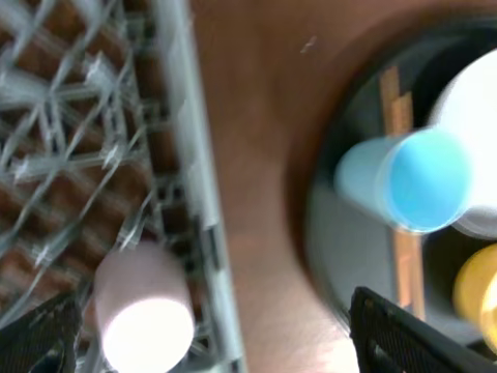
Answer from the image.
From the hand's current position, the blue cup is to the right.
The fingertips would draw even with the blue cup after a forward move of 8 in.
